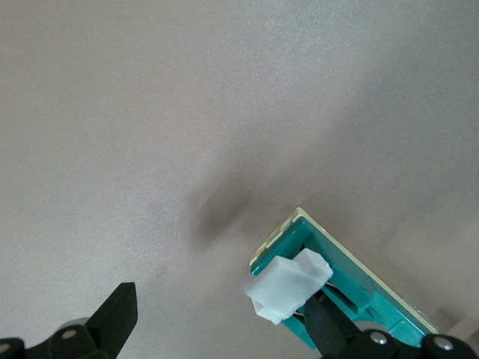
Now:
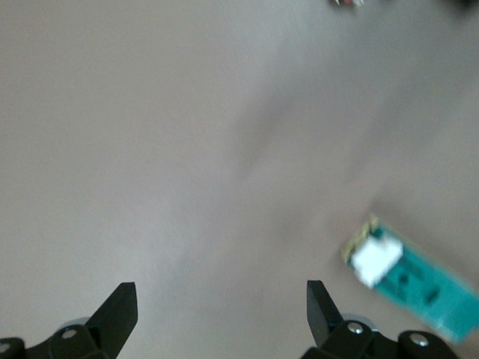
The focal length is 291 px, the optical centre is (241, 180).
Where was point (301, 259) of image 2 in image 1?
[196, 264]
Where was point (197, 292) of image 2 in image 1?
[55, 293]
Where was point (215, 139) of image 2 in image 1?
[85, 72]
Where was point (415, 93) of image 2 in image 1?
[377, 28]
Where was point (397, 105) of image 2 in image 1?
[349, 44]
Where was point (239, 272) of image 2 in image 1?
[110, 271]
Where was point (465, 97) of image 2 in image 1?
[453, 42]
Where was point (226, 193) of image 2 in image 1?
[97, 154]
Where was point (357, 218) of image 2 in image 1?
[279, 213]
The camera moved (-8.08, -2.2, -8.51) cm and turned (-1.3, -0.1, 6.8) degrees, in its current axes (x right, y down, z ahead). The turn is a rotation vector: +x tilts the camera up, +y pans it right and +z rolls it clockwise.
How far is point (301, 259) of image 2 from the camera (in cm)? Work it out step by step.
Same point in image 1: (196, 264)
Lens distortion: small
Without the rotation = (196, 264) rotated by (1.3, 0.1, -6.8) degrees = (207, 262)
Disparity in x = 207 - 301 = -94 px
Pixels from centre = 207 - 241 = -34 px
Depth = (focal length · move right - pixels from centre · move ahead) / disparity = (291 · (-8.08) - (-34) · (-8.51)) / (-94) = (-2351.28 - 289.34) / (-94) = -2640.62 / (-94) = 28.1 cm
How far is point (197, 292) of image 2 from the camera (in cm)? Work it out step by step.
Same point in image 1: (55, 293)
Lens distortion: small
Without the rotation = (55, 293) rotated by (1.3, 0.1, -6.8) degrees = (72, 306)
Disparity in x = 72 - 197 = -125 px
Pixels from centre = 72 - 241 = -169 px
Depth = (focal length · move right - pixels from centre · move ahead) / disparity = (291 · (-8.08) - (-169) · (-8.51)) / (-125) = (-2351.28 - 1438.19) / (-125) = -3789.47 / (-125) = 30.3 cm
